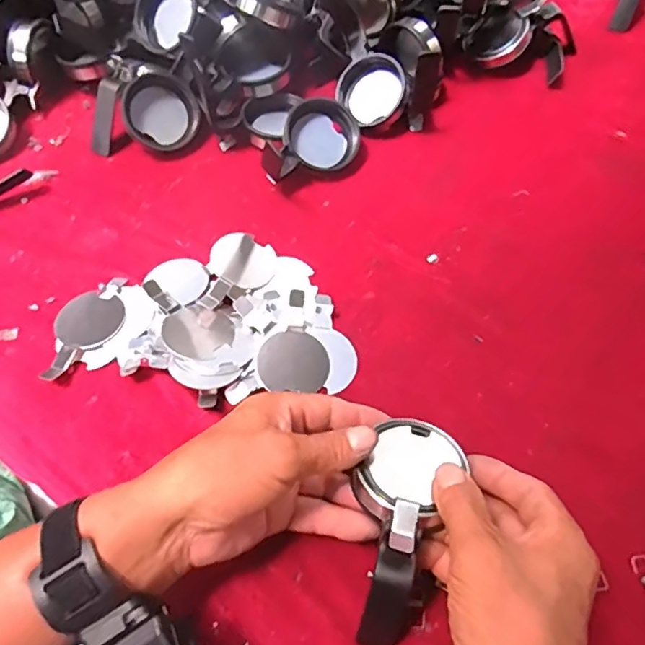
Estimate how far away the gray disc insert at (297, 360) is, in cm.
43.9
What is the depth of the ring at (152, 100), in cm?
55.9
